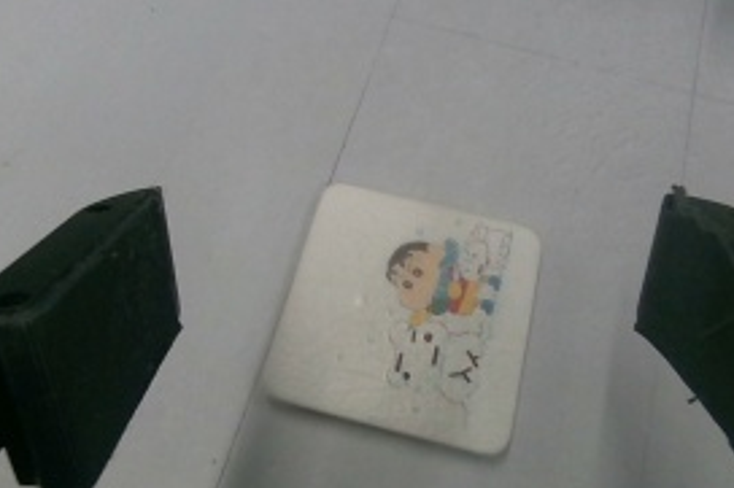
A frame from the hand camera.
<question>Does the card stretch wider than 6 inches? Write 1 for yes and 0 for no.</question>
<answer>0</answer>
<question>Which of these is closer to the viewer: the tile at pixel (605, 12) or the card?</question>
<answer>The card</answer>
